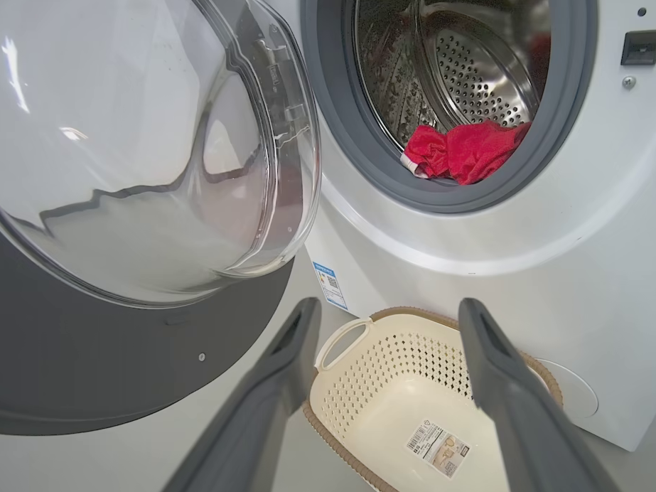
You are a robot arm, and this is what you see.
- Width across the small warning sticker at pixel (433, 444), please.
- Roughly 5 centimetres.
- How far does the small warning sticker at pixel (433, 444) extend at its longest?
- Roughly 8 centimetres.
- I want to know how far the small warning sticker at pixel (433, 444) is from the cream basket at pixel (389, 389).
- Roughly 12 centimetres.
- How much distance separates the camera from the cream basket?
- Roughly 61 centimetres.
